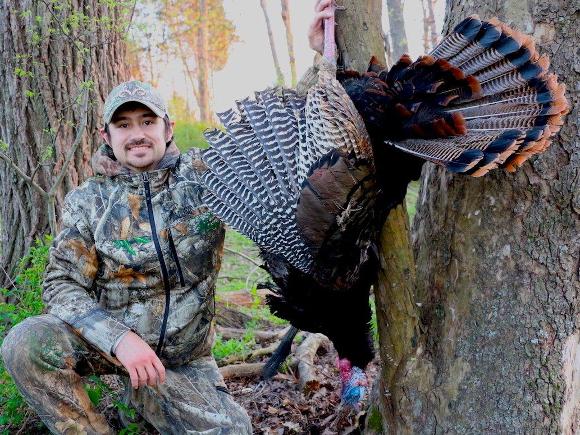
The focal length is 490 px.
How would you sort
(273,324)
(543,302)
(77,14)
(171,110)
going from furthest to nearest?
1. (171,110)
2. (273,324)
3. (77,14)
4. (543,302)

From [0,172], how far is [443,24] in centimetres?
382

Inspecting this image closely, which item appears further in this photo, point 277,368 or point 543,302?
point 277,368

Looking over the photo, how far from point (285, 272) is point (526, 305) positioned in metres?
1.39

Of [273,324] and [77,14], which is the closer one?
[77,14]

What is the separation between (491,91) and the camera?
7.29 ft

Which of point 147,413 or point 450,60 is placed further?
point 147,413

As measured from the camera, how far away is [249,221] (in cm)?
293

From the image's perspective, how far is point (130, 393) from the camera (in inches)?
139

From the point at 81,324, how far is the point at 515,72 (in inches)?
104

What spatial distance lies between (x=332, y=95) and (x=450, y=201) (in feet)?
2.83

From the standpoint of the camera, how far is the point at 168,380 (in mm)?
3207

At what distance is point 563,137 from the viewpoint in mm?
2283

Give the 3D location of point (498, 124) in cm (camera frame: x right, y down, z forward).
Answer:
(92, -41, 214)

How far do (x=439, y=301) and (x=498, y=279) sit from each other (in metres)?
0.38

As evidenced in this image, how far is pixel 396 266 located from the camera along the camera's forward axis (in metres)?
2.82

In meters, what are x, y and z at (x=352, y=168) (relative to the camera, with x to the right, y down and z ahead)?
(0.32, -0.25, 2.50)

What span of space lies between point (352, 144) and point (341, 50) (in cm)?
67

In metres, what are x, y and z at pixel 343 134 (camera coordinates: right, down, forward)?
(0.27, -0.42, 2.47)

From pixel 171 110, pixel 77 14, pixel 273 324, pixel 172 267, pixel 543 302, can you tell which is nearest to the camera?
pixel 543 302

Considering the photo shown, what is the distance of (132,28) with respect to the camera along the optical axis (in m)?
4.43

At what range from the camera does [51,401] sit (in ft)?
9.01

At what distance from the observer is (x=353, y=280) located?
2.94 metres
